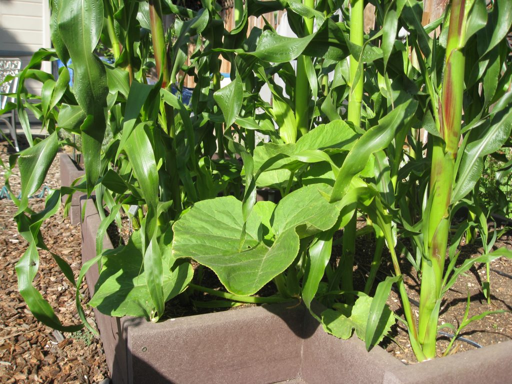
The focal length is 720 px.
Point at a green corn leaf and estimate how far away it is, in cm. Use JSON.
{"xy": [32, 264], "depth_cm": 127.9}
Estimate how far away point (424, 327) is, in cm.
128.7
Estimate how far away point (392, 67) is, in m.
1.259
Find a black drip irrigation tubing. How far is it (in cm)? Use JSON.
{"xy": [441, 332], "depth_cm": 144.3}
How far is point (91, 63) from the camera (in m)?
1.120
